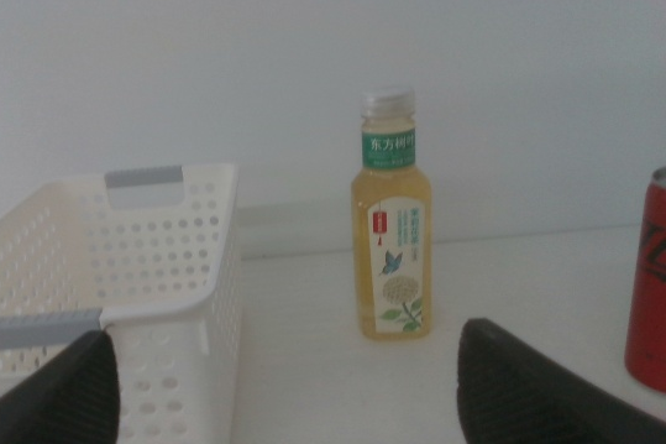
the tea bottle at (x=391, y=222) horizontal offset from tool tip: right by 8.5 centimetres
forward gripper travel left to the tea bottle at (x=391, y=222): 28.1 centimetres
